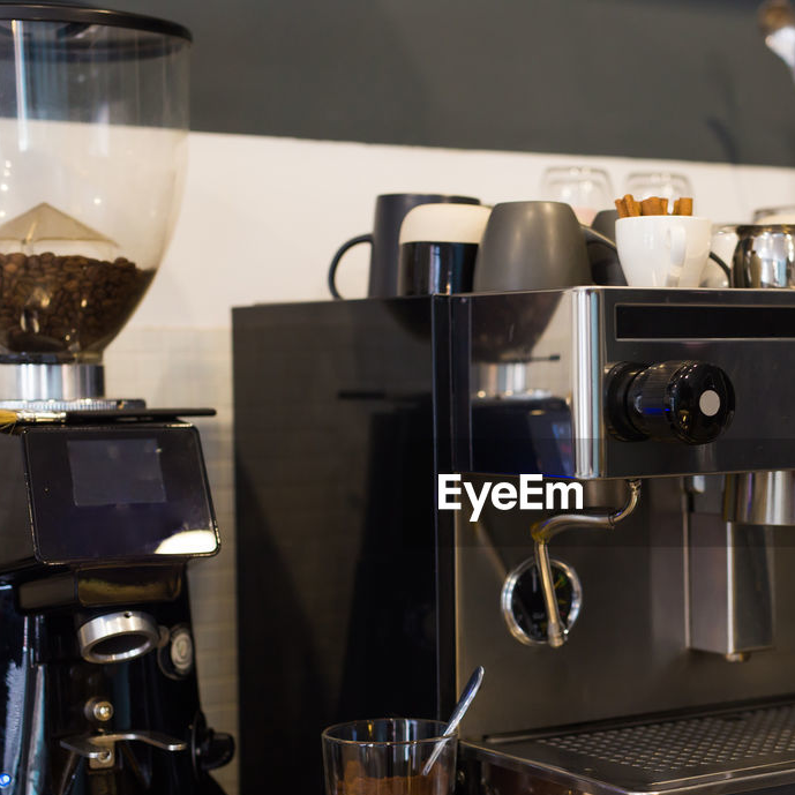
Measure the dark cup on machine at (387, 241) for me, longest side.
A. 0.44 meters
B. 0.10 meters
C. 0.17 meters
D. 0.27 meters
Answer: B
